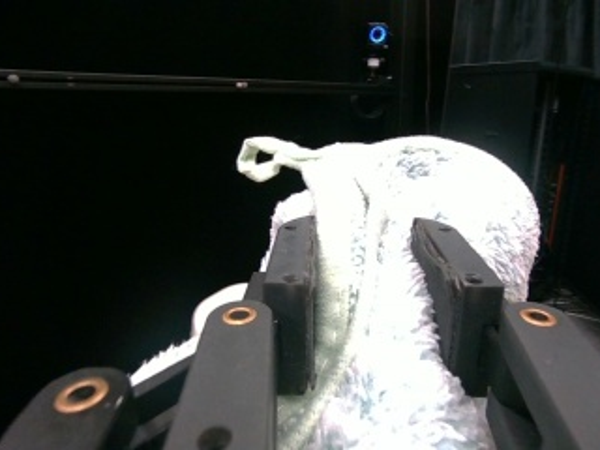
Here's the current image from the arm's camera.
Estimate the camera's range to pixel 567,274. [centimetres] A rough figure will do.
194 centimetres, roughly.
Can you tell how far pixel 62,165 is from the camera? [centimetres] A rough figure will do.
Maybe 100 centimetres.
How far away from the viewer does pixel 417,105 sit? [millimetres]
Somewhere near 1553 millimetres.
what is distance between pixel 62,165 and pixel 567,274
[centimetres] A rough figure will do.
Looks like 215 centimetres.
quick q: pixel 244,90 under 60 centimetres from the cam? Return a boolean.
false
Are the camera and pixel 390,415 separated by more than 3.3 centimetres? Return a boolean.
true
